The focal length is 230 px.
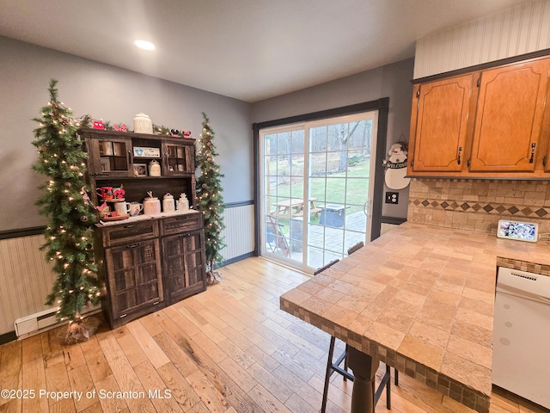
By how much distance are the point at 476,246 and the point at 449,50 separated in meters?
1.54

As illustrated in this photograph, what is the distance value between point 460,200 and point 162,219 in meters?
2.88

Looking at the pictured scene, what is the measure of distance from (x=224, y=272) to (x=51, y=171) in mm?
2291

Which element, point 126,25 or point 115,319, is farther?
point 115,319

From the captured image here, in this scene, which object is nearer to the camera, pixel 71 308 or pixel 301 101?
pixel 71 308

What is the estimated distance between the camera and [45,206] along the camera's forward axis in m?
2.14

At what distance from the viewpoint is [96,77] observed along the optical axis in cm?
231

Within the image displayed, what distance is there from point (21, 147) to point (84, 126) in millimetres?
545

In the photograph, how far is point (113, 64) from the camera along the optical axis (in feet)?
7.85

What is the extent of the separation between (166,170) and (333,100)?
2.17 m

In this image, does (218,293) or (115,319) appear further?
(218,293)

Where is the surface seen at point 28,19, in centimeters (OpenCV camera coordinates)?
(-179, -136, 165)

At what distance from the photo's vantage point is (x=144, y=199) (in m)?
2.57

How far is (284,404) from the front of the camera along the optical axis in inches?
58.3

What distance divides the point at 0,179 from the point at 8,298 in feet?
3.40

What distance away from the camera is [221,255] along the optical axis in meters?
3.26

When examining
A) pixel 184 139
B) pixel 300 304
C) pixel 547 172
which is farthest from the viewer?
pixel 184 139

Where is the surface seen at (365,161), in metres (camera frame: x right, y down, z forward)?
(1.06, -0.53, 2.67)

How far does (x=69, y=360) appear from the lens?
1.84 meters

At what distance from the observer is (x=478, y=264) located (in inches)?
51.4

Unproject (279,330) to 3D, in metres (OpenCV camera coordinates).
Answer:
(0.05, 1.18, 2.17)

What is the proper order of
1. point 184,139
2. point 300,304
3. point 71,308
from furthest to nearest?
point 184,139 → point 71,308 → point 300,304

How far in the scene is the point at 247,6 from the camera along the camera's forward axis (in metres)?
1.54
